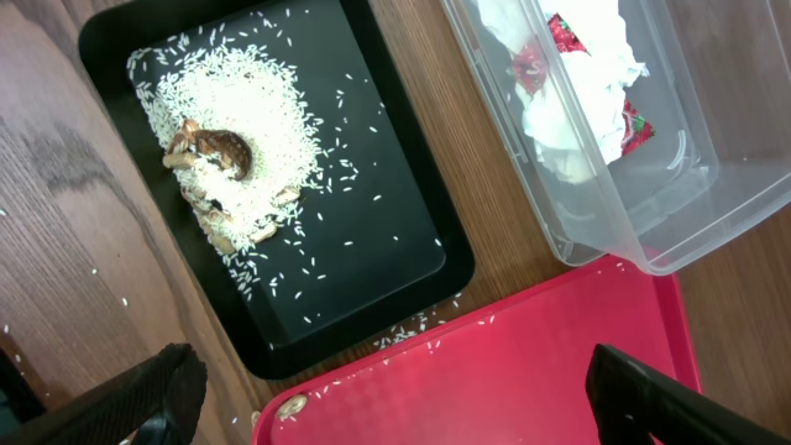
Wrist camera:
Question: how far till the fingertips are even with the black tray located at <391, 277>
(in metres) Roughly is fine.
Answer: approx. 0.21 metres

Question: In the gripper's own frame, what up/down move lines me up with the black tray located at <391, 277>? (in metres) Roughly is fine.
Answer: 0.12 metres down

